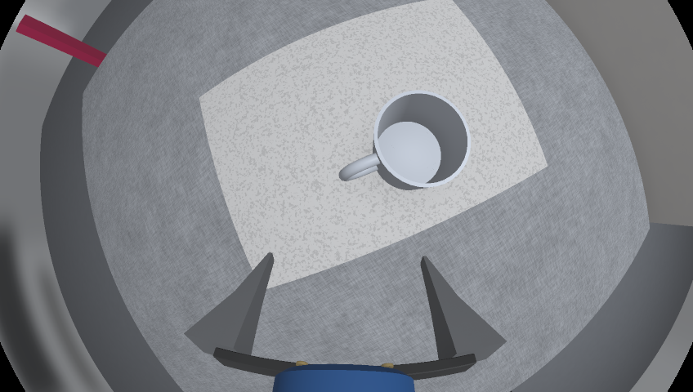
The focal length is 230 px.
(1) Let me check the distance from the point at (193, 222) to the mug near (415, 143). No need to be exact.
Solution: Best guess: 305 millimetres.
(2) What's the range from the camera to the mug near (415, 143)? No need to be exact.
Solution: That's 244 millimetres.
(3) Depth of the point at (536, 95) from the viewer? No need to be exact.
Solution: Around 230 millimetres.
(4) How far does the point at (502, 203) lie from the point of view of this shot? No need to be exact.
Solution: Estimated at 237 millimetres.
(5) Checking: how far is the point at (193, 222) from my camera right now? No need to be exact.
Solution: Close to 276 millimetres.
(6) How far off is the point at (393, 201) from whoever took this picture? No need to be exact.
Solution: That's 250 millimetres.
